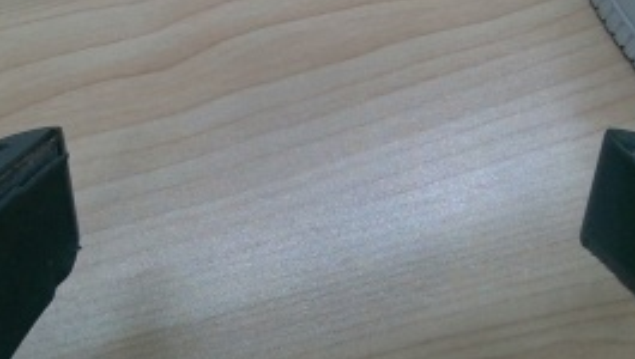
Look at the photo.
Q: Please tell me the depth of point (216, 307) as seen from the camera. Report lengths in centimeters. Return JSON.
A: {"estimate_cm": 11.7}
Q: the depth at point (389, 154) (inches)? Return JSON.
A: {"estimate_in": 5.4}
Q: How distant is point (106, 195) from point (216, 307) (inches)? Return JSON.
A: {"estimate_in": 1.6}
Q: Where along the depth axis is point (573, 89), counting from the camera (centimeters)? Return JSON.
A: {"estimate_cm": 15.0}
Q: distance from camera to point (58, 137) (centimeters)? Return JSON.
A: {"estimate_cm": 8.3}
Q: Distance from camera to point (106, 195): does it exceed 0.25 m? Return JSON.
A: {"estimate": false}
